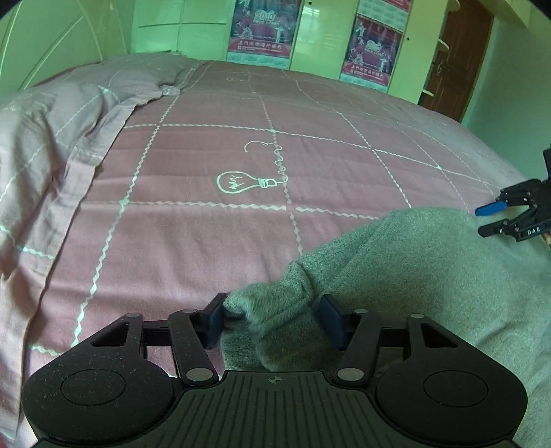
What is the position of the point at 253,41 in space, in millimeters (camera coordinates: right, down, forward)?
(-125, -1131, 1161)

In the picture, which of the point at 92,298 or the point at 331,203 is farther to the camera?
the point at 331,203

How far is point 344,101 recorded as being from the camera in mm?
516

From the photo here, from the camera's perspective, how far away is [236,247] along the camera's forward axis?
0.499ft

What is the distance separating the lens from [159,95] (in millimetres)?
311

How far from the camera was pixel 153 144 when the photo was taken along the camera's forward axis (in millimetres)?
218

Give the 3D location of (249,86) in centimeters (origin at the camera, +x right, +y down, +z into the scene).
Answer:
(-5.3, -30.9, 45.9)

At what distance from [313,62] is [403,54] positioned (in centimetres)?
69.1

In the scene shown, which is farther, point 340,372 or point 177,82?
point 177,82

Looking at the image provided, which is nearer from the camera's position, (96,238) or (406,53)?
(96,238)

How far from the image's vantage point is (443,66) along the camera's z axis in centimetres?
166.3

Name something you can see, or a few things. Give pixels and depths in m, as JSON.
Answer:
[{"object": "brown wooden door", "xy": [458, 58], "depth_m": 1.597}, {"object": "light bulb drawing", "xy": [246, 182], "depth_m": 0.200}, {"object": "wide bed", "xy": [310, 165], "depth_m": 0.235}]

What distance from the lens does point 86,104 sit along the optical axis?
21.1 centimetres

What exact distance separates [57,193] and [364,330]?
0.225 m

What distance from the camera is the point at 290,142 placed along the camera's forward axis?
262 mm

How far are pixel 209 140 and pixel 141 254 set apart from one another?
149 millimetres

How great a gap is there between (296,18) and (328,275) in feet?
5.261

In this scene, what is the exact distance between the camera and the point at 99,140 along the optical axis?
0.203m
